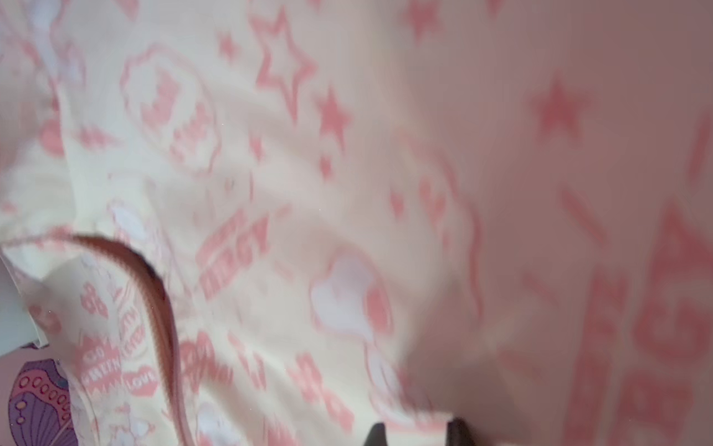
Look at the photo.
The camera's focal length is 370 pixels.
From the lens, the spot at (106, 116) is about 14.6 cm away.
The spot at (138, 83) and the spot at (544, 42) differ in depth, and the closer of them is the spot at (544, 42).
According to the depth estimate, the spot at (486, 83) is 6.1 cm from the camera.
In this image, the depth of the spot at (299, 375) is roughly 12.4 cm.
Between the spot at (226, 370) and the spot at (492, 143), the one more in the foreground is the spot at (492, 143).
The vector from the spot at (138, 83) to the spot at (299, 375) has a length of 9.7 cm.
